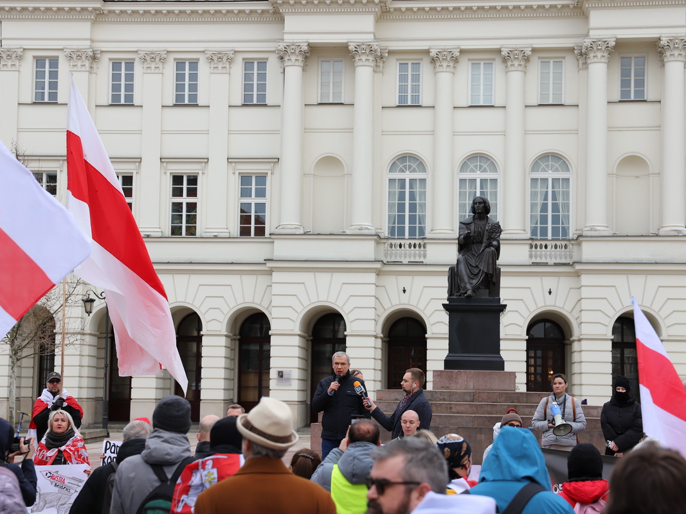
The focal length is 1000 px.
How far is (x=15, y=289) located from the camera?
6.36 meters

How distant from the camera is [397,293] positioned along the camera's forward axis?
1387 inches

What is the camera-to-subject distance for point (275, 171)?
120 ft

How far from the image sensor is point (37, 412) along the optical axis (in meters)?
13.1

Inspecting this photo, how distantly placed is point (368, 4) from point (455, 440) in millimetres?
30556

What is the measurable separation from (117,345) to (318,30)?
28.1 m

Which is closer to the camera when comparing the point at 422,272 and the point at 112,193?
the point at 112,193

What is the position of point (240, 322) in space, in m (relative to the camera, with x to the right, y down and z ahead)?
(-3.89, 2.47, 37.82)

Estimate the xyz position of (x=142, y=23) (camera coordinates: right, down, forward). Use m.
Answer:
(-7.45, -8.68, 37.11)

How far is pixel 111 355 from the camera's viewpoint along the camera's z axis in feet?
126

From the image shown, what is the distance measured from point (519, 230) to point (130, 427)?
2885 cm

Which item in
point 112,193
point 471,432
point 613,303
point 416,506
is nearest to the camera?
point 416,506

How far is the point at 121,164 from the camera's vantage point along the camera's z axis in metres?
36.8

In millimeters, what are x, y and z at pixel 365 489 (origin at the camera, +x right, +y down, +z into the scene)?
(145, 1507, 6484)

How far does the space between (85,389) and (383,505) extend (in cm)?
3309

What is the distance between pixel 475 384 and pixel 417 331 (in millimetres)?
20133

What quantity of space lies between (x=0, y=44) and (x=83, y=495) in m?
33.9

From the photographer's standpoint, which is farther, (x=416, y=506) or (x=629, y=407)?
(x=629, y=407)

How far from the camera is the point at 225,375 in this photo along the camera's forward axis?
35813 mm

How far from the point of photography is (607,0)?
34710 mm

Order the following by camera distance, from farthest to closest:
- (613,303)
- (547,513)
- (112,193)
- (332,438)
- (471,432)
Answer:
1. (613,303)
2. (471,432)
3. (332,438)
4. (112,193)
5. (547,513)

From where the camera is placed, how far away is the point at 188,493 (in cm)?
555

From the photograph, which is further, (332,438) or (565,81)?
(565,81)
